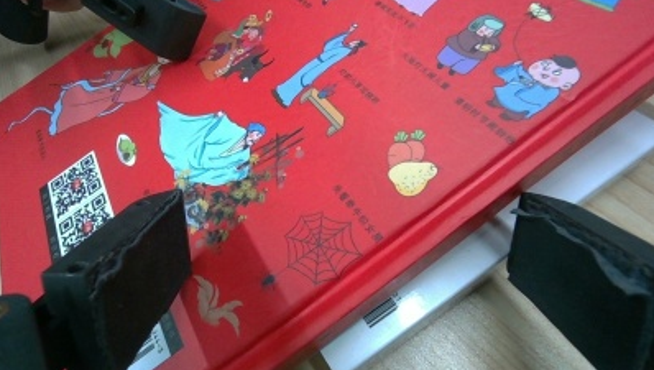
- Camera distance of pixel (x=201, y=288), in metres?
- 0.09m
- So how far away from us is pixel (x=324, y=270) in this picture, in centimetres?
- 9cm
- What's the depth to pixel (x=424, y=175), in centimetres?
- 9cm
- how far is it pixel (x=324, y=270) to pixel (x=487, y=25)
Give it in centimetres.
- 9cm
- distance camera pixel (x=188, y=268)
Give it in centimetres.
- 9cm
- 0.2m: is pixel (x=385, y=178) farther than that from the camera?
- No
